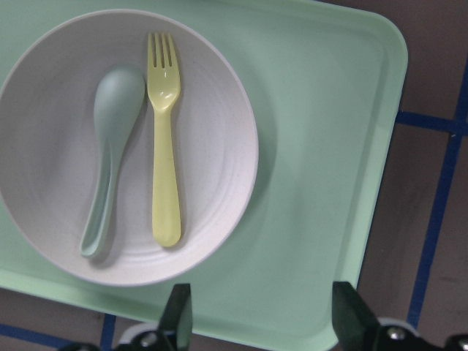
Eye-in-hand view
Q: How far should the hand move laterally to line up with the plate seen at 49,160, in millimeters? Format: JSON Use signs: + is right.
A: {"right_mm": -160}
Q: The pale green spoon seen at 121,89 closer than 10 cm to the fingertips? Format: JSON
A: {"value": false}
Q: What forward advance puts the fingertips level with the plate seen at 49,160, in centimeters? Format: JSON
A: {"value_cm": 11}
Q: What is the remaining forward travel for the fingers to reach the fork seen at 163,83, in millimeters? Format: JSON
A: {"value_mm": 108}
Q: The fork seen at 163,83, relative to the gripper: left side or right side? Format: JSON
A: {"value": "left"}
